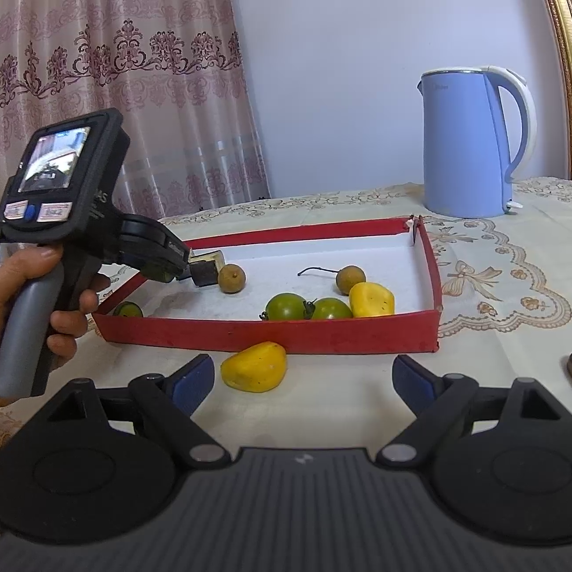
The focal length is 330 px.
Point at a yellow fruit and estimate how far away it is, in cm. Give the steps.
Location: (255, 370)
Edges: (246, 349), (265, 391)
Size in the image = √((265 - 246)² + (391 - 349)²) = 46 px
Real size ≈ 3.0 cm
Depth = focal length × real size / size in the image = 330 × 3.0 / 46 = 21.5 cm
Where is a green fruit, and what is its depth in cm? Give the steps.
Location: (329, 308)
Edges: (314, 308), (349, 308)
Size in the image = 349 - 314 = 35 px
Real size ≈ 2.4 cm
Depth = focal length × real size / size in the image = 330 × 2.4 / 35 = 22.6 cm
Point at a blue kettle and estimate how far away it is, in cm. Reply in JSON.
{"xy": [468, 165], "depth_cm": 41.4}
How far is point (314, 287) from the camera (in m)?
0.321
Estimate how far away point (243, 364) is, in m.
0.201
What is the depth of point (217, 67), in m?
1.153
